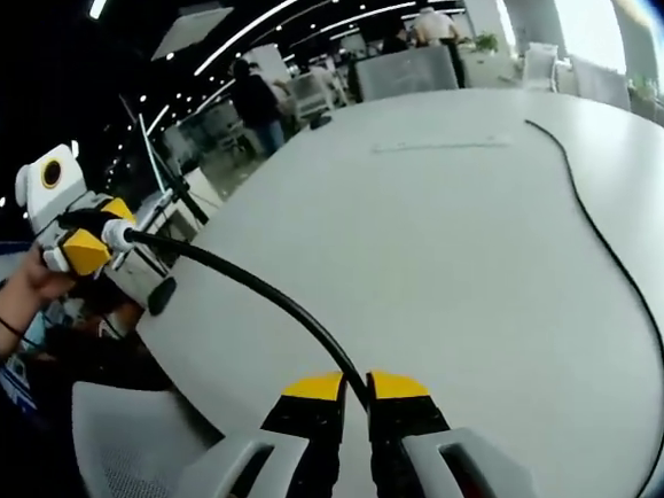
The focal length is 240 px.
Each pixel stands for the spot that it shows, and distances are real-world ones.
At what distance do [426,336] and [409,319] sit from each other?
25mm

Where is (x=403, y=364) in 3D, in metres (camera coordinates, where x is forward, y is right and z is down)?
(0.189, 0.061, 0.101)

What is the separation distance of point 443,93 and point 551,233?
2.676ft

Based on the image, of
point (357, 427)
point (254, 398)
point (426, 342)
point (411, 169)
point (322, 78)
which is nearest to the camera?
point (357, 427)

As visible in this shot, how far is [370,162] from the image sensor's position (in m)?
0.48

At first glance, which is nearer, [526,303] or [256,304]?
[526,303]

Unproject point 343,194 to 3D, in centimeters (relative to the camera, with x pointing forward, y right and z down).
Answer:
(42.9, 2.0, -9.8)

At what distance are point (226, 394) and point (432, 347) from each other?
0.773 ft

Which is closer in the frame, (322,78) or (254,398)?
(254,398)

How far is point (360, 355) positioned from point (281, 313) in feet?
0.39

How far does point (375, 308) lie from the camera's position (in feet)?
0.80

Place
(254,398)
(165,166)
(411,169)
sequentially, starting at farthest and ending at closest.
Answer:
(165,166) → (411,169) → (254,398)

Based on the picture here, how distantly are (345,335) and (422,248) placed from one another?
134 millimetres

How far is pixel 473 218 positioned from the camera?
269mm

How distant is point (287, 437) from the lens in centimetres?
5.1

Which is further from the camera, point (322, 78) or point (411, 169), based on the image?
point (322, 78)

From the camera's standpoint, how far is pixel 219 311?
340 millimetres

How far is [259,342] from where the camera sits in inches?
10.61

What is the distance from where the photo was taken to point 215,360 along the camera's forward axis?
27.4 cm

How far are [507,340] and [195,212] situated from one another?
88.0cm

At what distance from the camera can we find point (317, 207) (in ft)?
1.42

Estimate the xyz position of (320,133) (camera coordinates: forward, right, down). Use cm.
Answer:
(80.7, -4.6, -41.6)

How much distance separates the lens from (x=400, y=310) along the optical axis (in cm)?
22.9
